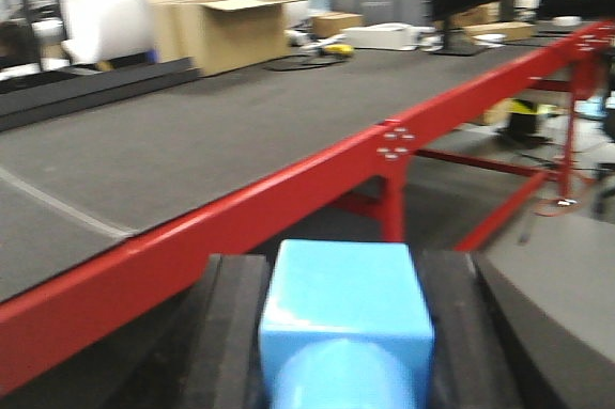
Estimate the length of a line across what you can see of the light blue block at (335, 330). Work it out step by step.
True span ≈ 3.0 cm
Endpoints: (259, 330), (433, 330)
Apparent span = 433 - 259 = 174 px
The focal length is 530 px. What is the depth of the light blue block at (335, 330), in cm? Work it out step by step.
Distance from the camera = focal length × true span / apparent span = 530 × 3.0 / 174 = 9.1 cm
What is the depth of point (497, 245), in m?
2.03
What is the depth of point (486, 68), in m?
1.62
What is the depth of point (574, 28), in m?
2.26
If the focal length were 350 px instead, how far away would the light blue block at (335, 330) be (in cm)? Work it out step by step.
Distance from the camera = focal length × true span / apparent span = 350 × 3.0 / 174 = 6.0 cm
